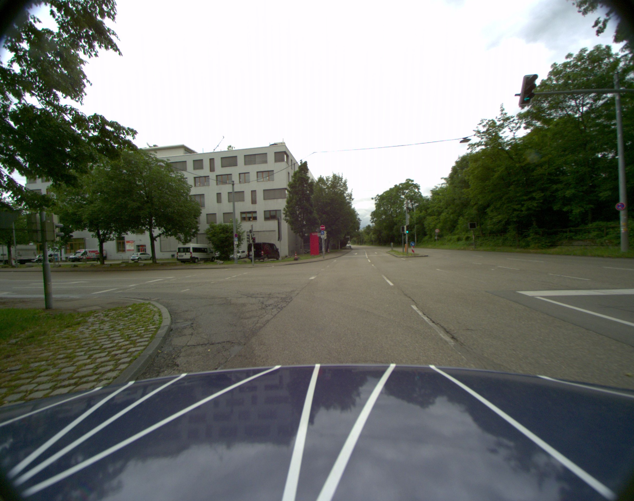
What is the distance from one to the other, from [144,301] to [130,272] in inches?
723

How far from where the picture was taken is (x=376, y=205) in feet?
256

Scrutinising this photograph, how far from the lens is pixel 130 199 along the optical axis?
23840 mm

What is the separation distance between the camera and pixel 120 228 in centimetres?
3191

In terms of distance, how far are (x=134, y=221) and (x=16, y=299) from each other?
18.7m

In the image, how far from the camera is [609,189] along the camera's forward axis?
1801 cm

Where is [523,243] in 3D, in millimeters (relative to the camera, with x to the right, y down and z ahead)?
(18594, -882, 20160)

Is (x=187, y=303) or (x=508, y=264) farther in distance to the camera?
(x=508, y=264)

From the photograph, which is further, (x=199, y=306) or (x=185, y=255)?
(x=185, y=255)

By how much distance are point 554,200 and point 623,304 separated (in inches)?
731

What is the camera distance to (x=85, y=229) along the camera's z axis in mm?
28184

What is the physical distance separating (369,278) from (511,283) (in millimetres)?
5023

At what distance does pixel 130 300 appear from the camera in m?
9.49

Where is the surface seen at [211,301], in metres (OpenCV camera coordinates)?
(-3.85, 1.76, 8.02)

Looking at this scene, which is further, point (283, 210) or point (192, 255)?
point (283, 210)

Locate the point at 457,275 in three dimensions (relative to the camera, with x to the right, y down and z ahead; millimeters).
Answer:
(6087, 992, 9726)

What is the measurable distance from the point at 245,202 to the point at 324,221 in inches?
613

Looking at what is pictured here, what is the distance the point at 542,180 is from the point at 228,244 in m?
32.0

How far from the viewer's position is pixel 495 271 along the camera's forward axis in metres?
10.3

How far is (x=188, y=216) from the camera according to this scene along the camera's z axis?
28.9m

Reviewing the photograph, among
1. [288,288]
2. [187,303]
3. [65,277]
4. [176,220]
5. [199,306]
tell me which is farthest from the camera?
[176,220]

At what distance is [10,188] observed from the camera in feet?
18.1

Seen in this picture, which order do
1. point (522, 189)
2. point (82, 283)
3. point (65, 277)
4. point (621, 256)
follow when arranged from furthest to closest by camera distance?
1. point (65, 277)
2. point (522, 189)
3. point (82, 283)
4. point (621, 256)
